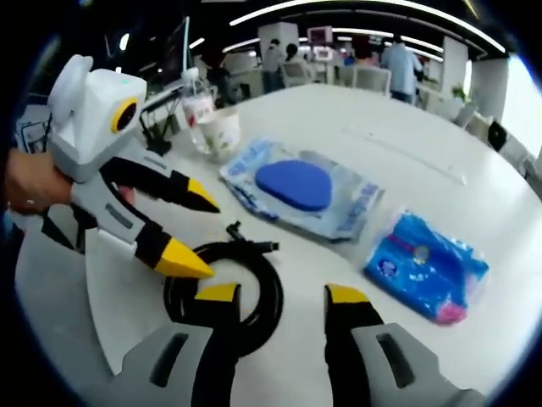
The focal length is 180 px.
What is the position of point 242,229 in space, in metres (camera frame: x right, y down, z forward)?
(-0.041, 0.026, 0.198)

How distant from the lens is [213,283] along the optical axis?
6.07 inches

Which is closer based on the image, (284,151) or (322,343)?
(322,343)

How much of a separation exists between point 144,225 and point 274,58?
3.383 m

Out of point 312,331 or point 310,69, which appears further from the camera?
point 310,69

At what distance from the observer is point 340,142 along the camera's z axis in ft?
1.021

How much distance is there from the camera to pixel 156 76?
2.666 meters

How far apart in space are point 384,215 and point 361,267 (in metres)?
0.076

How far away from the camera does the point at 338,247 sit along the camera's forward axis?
170 mm

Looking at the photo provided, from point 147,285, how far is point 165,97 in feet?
1.678

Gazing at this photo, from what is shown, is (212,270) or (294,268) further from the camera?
(294,268)

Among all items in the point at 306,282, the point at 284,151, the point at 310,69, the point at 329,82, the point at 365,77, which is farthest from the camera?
the point at 329,82

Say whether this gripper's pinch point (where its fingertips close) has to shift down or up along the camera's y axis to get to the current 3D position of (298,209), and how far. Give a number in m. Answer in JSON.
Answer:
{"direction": "up", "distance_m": 0.052}

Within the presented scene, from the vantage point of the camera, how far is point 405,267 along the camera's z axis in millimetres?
130

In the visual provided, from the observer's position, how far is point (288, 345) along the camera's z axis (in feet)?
0.367

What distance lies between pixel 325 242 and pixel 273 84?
337.3cm

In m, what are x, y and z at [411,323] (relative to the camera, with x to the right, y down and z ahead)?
(0.119, 0.105, 0.102)

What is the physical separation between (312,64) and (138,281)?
134.68 inches

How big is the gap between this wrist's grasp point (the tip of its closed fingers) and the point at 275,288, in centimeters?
2.4

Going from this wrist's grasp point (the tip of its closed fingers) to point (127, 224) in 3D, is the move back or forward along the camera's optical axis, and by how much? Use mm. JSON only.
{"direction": "back", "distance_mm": 37}

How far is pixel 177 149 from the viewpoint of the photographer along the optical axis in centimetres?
38.4

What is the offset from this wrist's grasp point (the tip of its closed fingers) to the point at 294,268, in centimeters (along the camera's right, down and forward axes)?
(0.3, 0.2, 3.3)

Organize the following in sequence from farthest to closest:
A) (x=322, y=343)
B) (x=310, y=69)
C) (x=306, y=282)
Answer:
(x=310, y=69) > (x=306, y=282) > (x=322, y=343)

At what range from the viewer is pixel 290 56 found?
202.8cm

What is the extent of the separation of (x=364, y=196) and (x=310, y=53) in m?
3.628

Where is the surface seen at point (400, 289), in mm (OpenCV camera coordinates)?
(107, 73, 120)

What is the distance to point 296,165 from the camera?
248mm
